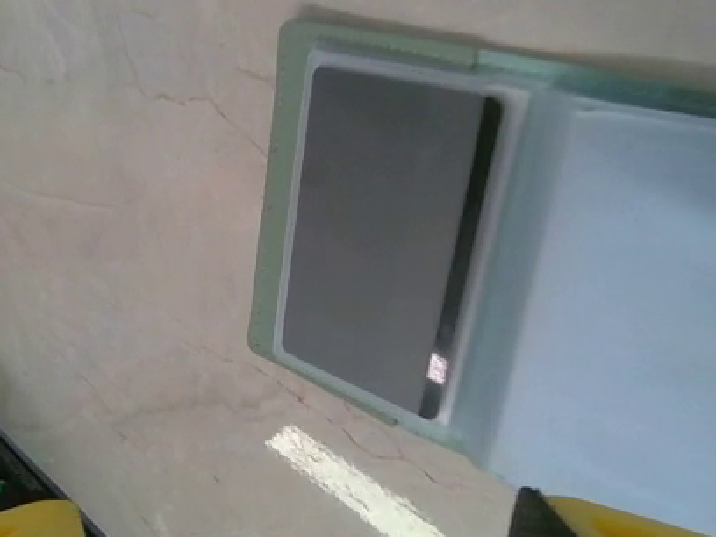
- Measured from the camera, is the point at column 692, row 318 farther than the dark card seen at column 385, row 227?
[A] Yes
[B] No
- [B]
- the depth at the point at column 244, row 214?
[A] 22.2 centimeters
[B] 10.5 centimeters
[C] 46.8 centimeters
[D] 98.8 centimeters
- [A]
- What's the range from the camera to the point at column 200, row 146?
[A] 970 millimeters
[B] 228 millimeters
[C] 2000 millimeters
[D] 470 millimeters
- [B]
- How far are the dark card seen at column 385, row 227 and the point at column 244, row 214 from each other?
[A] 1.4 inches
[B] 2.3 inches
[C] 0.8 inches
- [B]
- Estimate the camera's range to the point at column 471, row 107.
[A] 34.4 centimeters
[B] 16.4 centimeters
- [B]
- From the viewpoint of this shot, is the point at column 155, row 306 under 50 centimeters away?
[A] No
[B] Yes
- [B]
